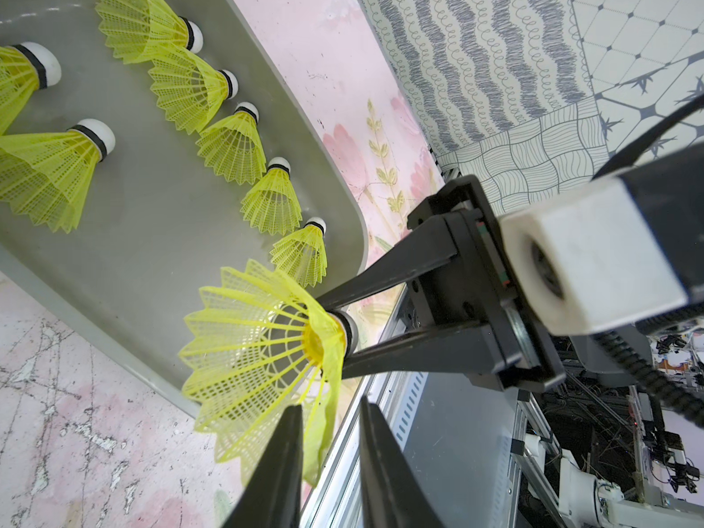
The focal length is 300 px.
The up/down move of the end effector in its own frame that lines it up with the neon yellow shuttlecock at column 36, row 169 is 5 cm up.
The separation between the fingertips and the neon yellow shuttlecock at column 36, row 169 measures 21 cm.
